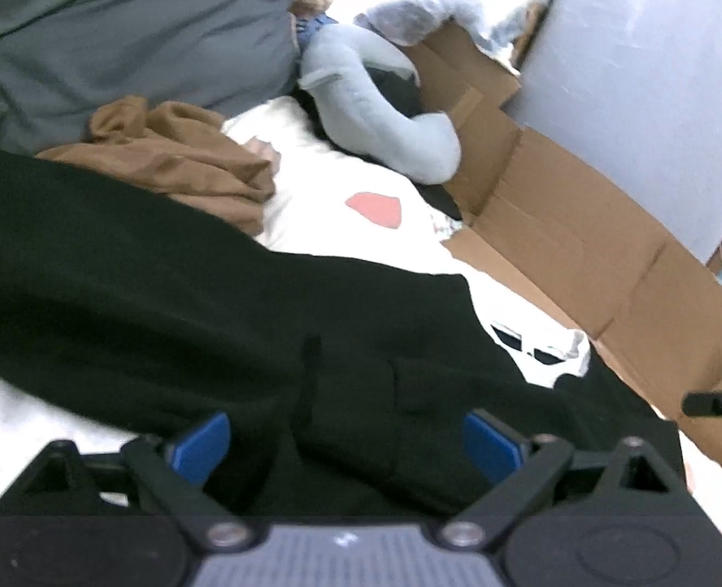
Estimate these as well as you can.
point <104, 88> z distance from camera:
0.330 m
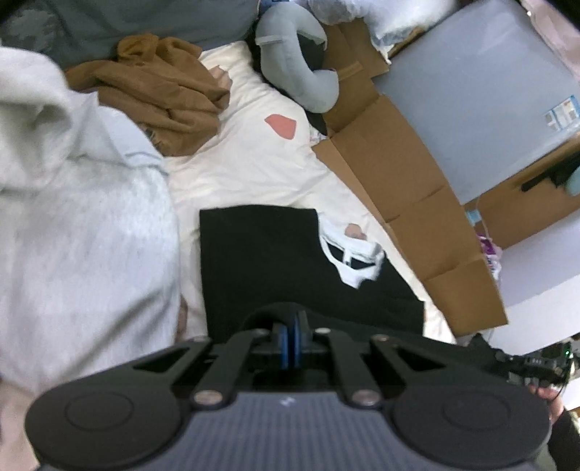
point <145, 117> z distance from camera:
0.253 m
